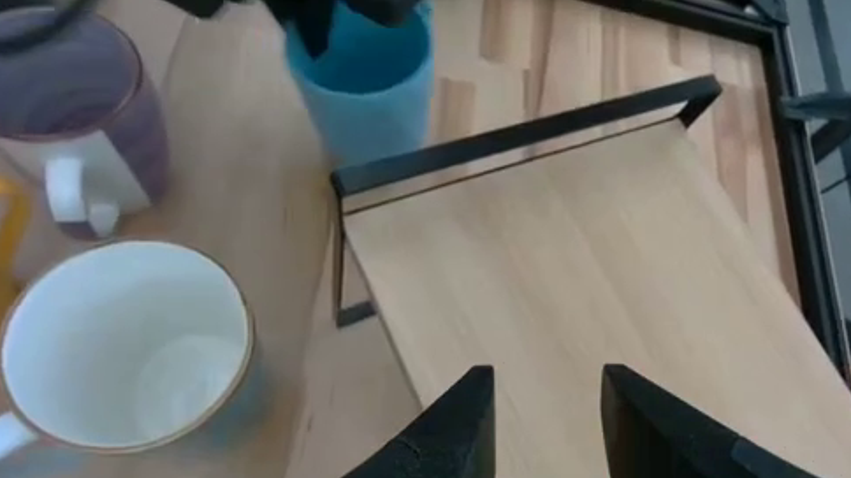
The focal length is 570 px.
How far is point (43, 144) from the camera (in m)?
0.280
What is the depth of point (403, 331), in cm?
24.2
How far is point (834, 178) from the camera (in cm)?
180.9
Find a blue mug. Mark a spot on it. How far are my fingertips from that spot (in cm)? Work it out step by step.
Where the fingertips would meet: pixel (555, 385), depth: about 10.9 cm
Blue mug: pixel (382, 50), depth: about 37.3 cm
Forward = object depth - fingertip depth = 37.3 - 10.9 = 26.4 cm
Right of the fingertips: about -8.8 cm
Down from the fingertips: about -17.6 cm
Total distance = sqrt(forward^2 + right^2 + down^2) = sqrt(26.4^2 + (-8.8)^2 + (-17.6)^2) = 32.9 cm
